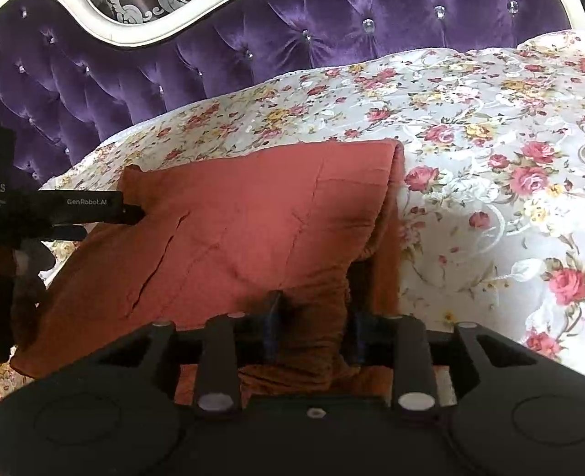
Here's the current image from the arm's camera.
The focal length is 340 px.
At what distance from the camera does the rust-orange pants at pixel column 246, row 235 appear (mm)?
177 mm.
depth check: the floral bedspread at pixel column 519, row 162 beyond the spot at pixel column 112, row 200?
No.
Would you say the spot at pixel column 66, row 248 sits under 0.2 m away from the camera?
No.
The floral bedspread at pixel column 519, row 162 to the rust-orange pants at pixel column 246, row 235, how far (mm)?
176 mm.
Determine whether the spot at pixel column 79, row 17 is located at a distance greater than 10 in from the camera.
Yes.
